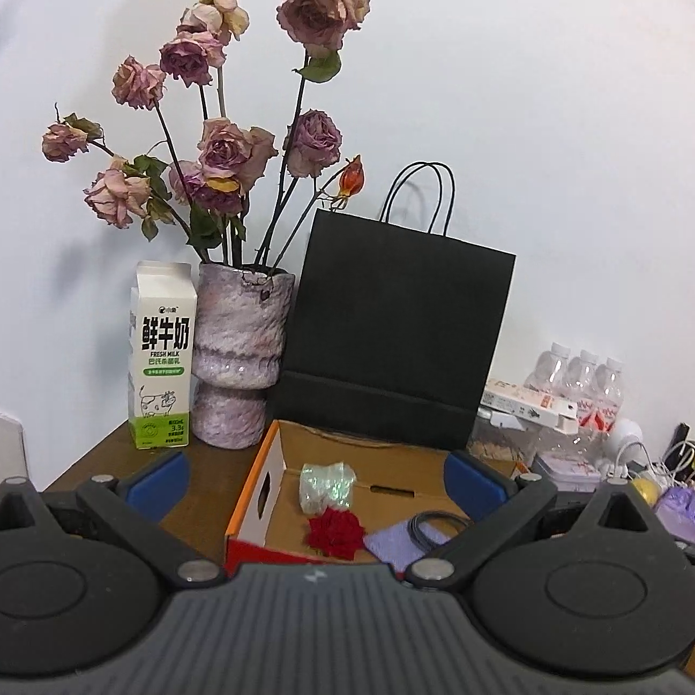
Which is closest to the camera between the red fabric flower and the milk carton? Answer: The red fabric flower
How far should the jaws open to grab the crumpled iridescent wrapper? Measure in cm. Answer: ~5.6 centimetres
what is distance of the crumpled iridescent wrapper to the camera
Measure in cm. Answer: ~39.7 centimetres
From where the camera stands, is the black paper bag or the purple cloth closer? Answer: The purple cloth
